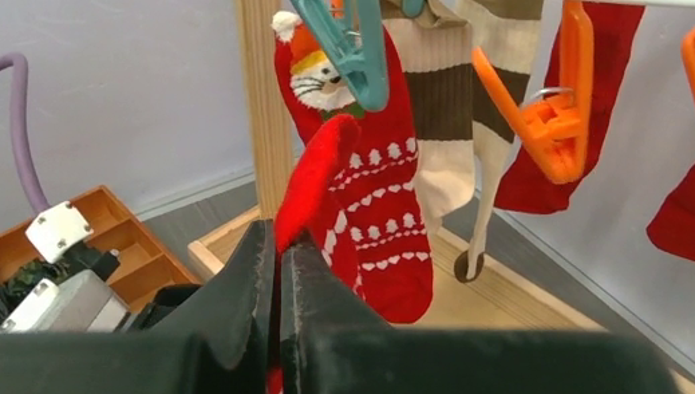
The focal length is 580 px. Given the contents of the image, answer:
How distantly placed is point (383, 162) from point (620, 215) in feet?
1.19

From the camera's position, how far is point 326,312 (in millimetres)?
89

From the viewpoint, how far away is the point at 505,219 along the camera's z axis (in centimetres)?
79.4

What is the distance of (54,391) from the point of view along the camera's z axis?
0.102 feet

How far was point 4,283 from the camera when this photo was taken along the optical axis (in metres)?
0.65

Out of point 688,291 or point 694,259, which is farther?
point 688,291

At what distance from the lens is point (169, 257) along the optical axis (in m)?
0.66

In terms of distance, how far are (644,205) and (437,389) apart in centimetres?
66.4

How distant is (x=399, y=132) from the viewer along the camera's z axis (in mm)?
401

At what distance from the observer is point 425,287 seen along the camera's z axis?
0.48 metres

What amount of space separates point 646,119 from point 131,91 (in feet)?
1.99

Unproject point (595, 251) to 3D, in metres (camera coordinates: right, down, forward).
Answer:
(0.284, 0.062, 0.706)

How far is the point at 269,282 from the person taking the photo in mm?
104

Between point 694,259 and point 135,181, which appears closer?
point 694,259

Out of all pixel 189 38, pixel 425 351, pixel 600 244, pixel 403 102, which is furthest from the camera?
pixel 189 38

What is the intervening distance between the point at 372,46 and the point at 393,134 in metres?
0.15

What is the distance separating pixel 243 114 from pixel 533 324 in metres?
0.49

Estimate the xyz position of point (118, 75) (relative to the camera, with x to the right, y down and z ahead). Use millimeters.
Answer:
(-302, -159, 728)

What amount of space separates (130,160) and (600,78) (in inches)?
24.13

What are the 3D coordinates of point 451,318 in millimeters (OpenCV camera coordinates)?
(111, 131, 651)

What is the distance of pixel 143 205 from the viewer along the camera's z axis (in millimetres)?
837

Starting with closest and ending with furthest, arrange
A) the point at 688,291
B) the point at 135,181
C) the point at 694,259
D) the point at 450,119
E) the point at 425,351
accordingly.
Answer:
1. the point at 425,351
2. the point at 450,119
3. the point at 694,259
4. the point at 688,291
5. the point at 135,181

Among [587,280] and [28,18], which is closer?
[28,18]
